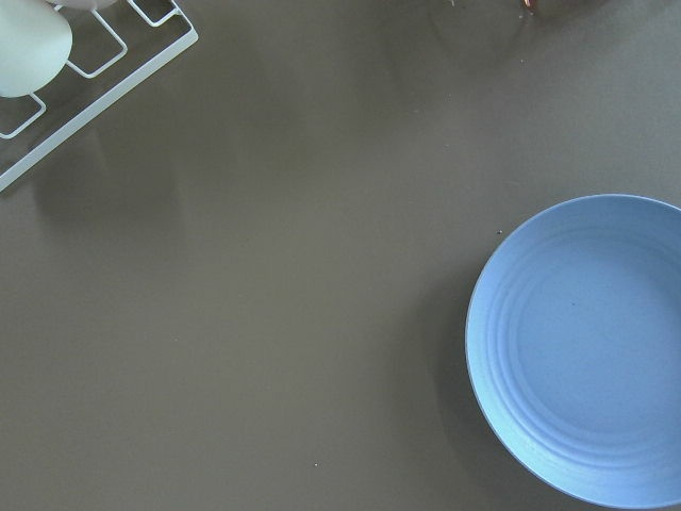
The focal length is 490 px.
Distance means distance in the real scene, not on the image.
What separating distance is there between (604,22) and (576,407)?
0.32 metres

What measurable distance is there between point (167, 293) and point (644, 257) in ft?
1.25

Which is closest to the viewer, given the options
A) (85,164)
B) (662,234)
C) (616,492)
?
(616,492)

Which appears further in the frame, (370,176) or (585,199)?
(370,176)

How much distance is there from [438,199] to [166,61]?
0.886 ft

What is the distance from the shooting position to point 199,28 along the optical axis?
0.45 metres

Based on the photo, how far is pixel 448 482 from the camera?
37.7 centimetres

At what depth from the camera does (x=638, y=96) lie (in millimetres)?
411

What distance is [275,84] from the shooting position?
433mm

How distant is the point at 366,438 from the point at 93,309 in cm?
24.9

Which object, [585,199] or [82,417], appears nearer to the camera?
[585,199]

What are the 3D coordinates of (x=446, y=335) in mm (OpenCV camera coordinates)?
(84, 61, 393)

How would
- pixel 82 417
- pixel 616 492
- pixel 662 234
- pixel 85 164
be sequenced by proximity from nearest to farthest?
pixel 616 492
pixel 662 234
pixel 82 417
pixel 85 164

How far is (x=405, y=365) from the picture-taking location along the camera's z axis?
0.39 m

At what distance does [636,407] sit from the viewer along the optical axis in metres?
0.37

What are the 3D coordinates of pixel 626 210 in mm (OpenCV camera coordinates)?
(215, -36, 373)

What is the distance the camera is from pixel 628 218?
1.232ft

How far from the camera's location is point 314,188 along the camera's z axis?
16.42 inches

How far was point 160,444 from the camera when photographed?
394 millimetres

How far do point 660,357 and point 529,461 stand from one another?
131mm

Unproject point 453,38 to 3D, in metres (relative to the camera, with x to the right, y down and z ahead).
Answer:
(0.098, -0.190, 0.429)

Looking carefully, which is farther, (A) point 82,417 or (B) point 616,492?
(A) point 82,417

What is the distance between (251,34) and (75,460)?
15.30 inches
